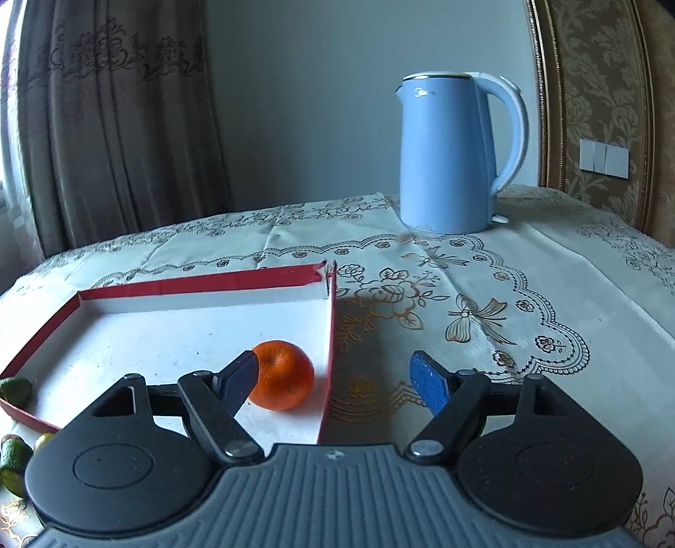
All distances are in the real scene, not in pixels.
Please give distance of point <364, 412> from point <173, 159>. No need to be exact. -> about 125 centimeters
Please give distance of point <581, 381> from point <141, 344>. No need to be exact. -> about 36 centimeters
Please give distance of point <241, 92> from point <95, 367>. No need to be exact. -> about 122 centimeters
What is the distance between the camera and point <241, 92>? No need to be exact. -> about 108 centimeters
In terms of depth, which comes first from the camera: point <95, 367> or point <173, 159>? -> point <95, 367>
